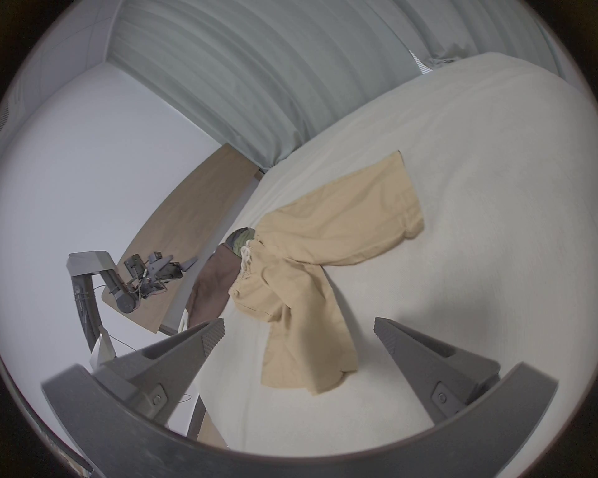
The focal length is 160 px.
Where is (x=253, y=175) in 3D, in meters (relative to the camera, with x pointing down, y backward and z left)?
(-0.561, -1.349, 0.402)

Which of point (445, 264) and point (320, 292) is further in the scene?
point (320, 292)

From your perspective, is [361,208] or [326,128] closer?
[361,208]

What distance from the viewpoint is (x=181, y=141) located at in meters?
1.030

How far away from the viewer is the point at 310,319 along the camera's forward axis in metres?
0.165

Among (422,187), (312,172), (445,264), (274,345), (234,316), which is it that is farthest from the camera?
(312,172)

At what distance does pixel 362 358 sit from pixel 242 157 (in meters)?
1.561

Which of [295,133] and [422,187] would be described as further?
[295,133]

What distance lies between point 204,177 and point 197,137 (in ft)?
1.590

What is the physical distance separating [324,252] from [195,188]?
1145 mm

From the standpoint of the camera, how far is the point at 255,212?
80.2 centimetres

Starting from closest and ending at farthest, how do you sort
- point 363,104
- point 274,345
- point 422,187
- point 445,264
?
point 445,264 → point 422,187 → point 274,345 → point 363,104

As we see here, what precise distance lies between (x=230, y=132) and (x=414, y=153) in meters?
1.453

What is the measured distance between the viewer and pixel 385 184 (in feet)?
0.751

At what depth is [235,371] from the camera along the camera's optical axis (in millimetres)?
256

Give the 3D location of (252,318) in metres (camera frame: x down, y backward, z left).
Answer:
(0.175, -0.327, 0.102)

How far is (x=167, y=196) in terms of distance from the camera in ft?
2.963

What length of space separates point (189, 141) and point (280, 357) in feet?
5.291

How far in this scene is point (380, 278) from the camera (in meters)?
0.184

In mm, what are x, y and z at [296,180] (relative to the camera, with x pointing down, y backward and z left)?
(-248, -656, 10)

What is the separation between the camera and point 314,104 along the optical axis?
881 millimetres

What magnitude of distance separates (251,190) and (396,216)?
1.346m

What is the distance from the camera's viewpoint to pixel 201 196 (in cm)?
102.5
